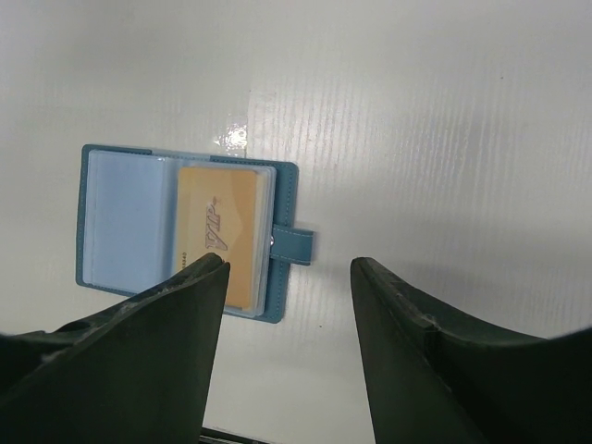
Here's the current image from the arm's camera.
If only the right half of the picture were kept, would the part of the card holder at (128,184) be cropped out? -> yes
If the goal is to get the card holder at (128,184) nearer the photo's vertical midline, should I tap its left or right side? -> left
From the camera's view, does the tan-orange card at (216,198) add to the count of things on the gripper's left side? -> yes
